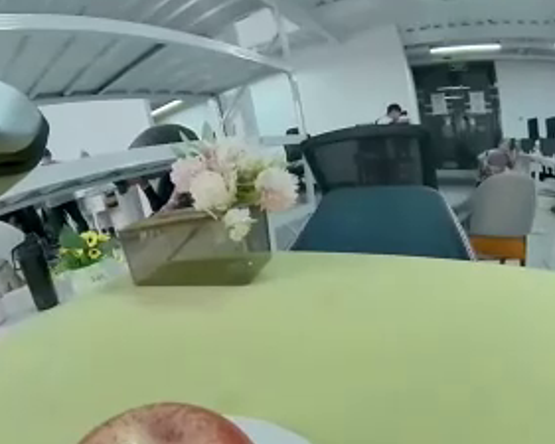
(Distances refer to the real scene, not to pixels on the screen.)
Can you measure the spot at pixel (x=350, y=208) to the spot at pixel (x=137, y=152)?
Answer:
Looks like 24.3 inches.
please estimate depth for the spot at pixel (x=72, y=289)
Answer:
About 28.0 inches from the camera.
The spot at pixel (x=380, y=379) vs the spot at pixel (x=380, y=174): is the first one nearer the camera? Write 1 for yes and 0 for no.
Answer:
1
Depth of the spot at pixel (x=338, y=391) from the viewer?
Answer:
The depth is 7.8 inches.
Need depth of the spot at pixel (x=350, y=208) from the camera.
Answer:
It's roughly 30.3 inches from the lens.
